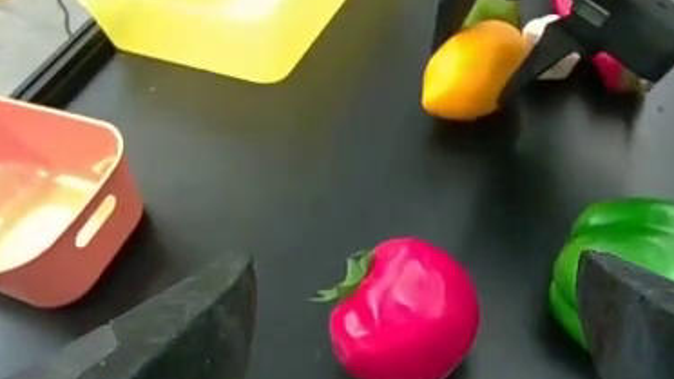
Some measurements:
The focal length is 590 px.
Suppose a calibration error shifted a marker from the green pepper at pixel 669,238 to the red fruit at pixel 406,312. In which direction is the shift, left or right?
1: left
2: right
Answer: 1
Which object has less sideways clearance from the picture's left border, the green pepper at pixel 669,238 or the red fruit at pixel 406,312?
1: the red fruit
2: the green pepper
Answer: 1
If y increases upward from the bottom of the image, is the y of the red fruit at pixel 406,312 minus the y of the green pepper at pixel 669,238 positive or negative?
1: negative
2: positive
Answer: 1
